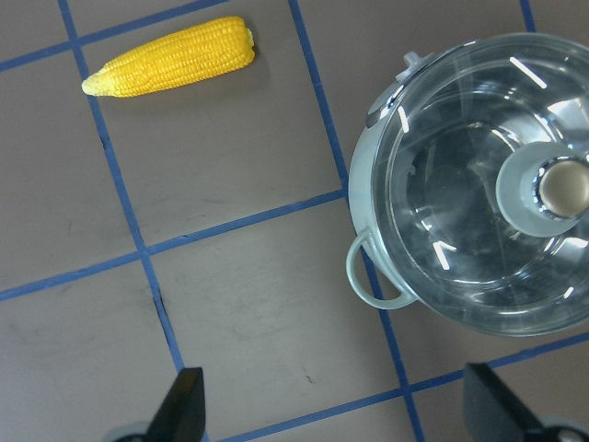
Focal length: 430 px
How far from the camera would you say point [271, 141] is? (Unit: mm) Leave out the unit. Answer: 468
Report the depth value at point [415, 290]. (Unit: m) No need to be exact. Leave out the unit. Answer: 0.34
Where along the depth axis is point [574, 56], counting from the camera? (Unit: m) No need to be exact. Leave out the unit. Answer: 0.34
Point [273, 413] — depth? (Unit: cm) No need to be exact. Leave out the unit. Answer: 49
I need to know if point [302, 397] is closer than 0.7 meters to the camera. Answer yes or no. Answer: Yes.
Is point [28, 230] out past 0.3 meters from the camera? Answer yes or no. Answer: Yes.
